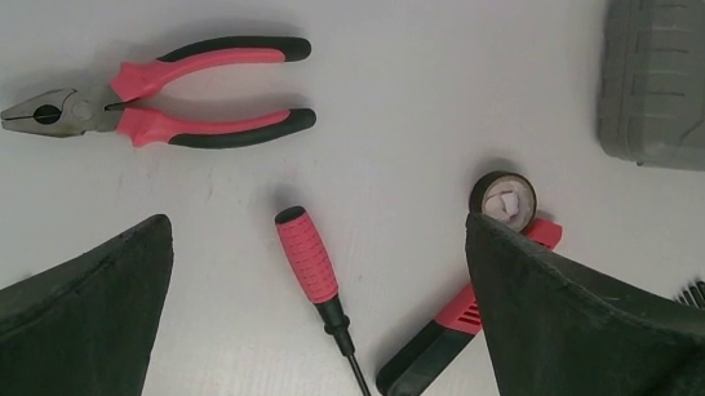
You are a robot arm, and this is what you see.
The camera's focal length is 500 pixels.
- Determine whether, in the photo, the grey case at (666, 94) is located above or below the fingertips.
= Above.
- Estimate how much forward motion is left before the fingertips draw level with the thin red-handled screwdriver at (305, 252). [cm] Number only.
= 6.2
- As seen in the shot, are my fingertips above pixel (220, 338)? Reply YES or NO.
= YES.
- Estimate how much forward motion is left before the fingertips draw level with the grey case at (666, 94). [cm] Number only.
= 14.4
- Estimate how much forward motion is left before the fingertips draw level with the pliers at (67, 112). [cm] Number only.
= 10.1
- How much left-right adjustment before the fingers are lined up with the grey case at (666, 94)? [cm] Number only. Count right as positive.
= 21.1
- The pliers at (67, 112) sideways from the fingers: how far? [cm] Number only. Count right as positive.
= -12.7
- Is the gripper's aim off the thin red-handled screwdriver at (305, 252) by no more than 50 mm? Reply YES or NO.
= NO.
